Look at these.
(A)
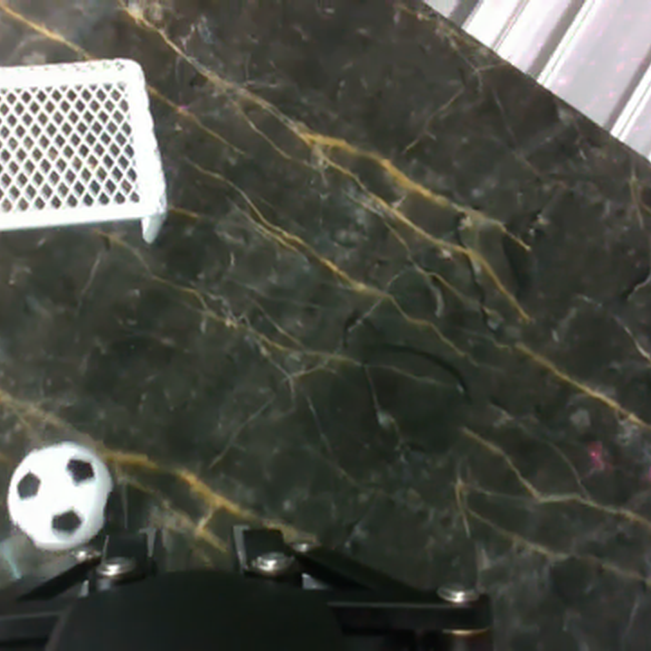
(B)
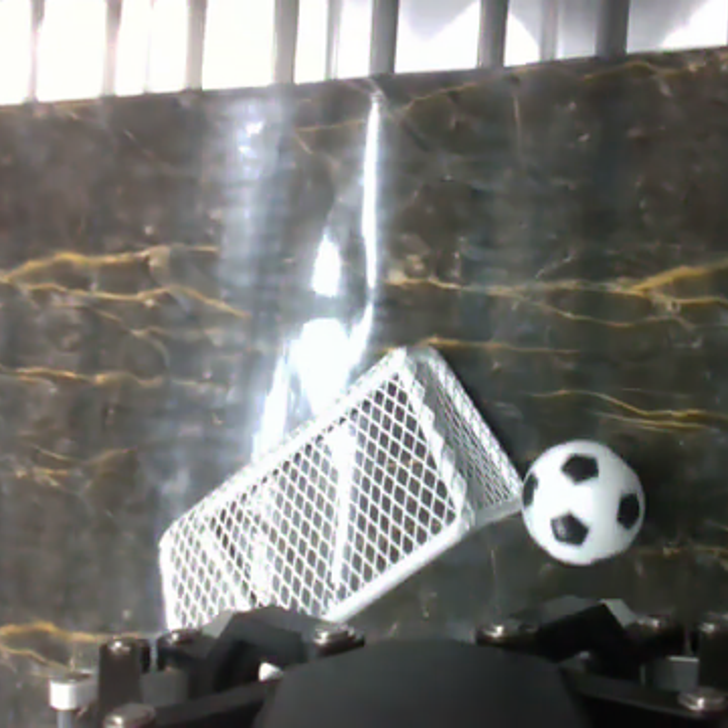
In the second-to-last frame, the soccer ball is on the left.
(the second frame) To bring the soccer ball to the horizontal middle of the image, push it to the left.
